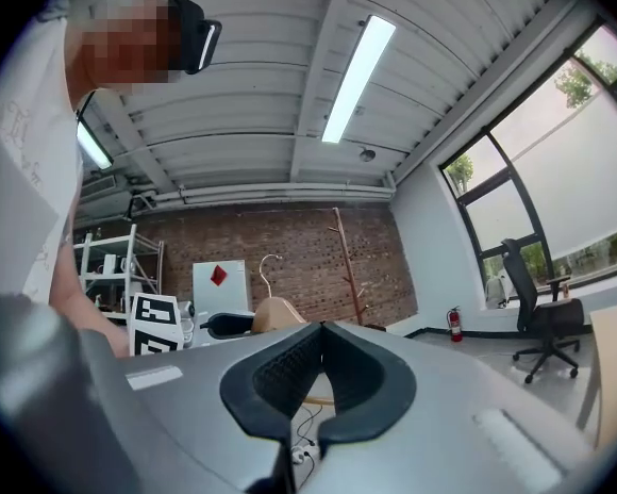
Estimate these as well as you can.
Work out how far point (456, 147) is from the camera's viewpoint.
Depth: 58.4 in.
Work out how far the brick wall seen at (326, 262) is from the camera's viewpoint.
Depth: 91.3 in.
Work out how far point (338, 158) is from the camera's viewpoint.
Depth: 85.1 in.
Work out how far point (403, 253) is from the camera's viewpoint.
Depth: 103.6 in.
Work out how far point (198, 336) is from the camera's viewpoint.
Depth: 7.3 in.
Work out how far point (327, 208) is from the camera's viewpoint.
Depth: 102.2 in.
